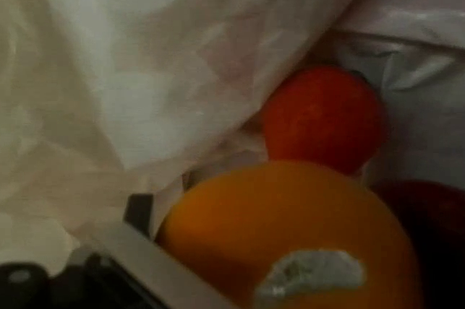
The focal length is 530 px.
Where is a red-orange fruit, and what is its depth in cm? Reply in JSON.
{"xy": [321, 116], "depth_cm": 19.0}
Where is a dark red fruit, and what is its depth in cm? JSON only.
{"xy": [433, 207], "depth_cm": 15.3}
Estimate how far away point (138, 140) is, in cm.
24.2
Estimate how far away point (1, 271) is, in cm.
10.8
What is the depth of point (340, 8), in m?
0.19
